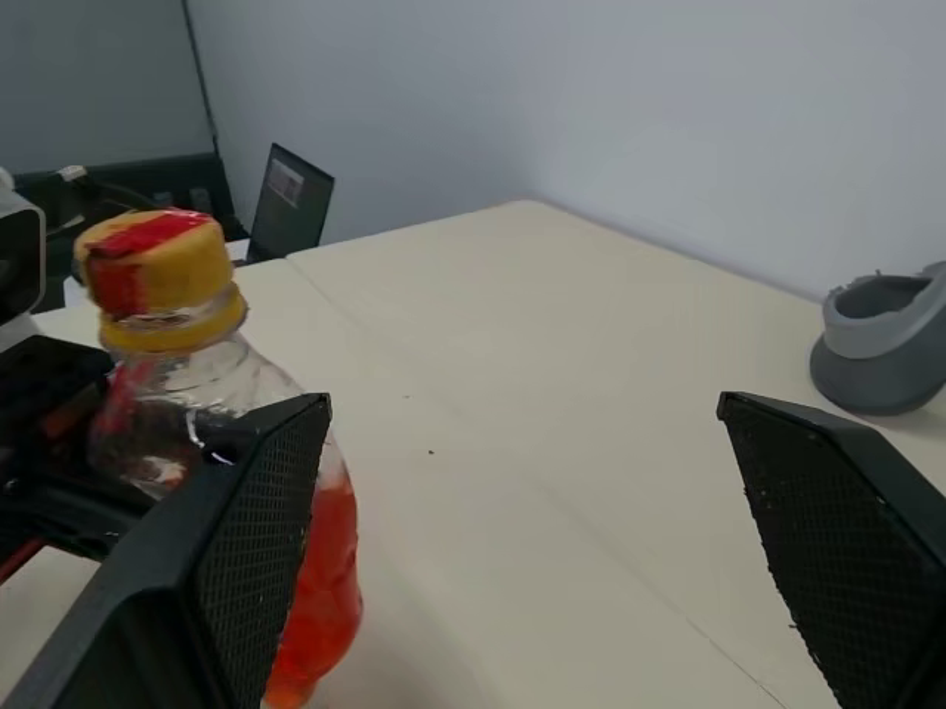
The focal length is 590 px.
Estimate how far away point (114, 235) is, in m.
0.120
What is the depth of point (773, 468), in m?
0.087
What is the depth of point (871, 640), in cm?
6.6
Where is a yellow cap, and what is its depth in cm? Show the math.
Location: (150, 262)
Edge pixels: (93, 300), (228, 258)
Size in pixels = sqrt((228 - 93)^2 + (300 - 258)^2) = 141 px
True size ≈ 2.8 cm
Depth = focal length * true size / size in pixels = 590 * 2.8 / 141 = 11.7 cm
